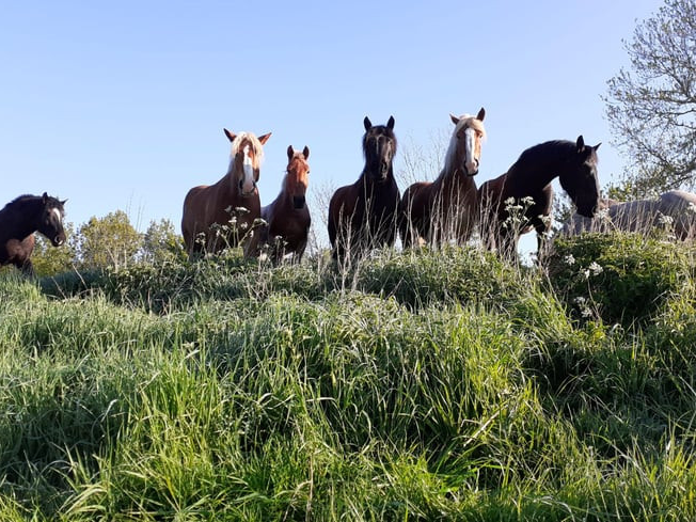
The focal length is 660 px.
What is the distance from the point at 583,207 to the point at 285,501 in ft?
20.0

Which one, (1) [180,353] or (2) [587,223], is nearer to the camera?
(1) [180,353]

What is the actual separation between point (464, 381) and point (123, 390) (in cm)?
189

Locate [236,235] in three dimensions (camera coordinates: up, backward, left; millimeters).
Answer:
(331, -8573, 1441)

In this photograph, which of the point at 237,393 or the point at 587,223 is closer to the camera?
the point at 237,393

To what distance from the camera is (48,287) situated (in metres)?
9.04

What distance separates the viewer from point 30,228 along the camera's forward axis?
41.3 ft

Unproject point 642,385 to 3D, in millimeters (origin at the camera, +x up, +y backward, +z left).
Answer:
(-809, -4224, -1905)

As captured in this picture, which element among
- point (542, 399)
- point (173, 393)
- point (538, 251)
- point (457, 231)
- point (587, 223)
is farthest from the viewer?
point (587, 223)

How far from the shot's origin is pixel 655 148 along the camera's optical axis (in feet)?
58.3

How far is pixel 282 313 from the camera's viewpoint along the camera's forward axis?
4580mm

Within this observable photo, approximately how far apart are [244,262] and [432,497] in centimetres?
533

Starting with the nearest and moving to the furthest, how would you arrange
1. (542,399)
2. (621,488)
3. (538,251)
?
(621,488)
(542,399)
(538,251)

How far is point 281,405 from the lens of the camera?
3.66 m

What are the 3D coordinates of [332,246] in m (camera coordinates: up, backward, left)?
(0.21, -9.20, 0.21)

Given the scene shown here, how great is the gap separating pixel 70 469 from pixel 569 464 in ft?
8.03

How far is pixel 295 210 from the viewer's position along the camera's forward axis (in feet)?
29.9

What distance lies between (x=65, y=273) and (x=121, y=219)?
84.5ft

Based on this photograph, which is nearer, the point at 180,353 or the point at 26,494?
the point at 26,494

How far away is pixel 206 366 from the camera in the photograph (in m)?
4.10

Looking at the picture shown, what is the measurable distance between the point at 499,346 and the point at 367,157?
4.29 metres

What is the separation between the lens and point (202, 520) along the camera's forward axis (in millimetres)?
2901

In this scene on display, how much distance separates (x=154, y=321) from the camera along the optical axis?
533 cm
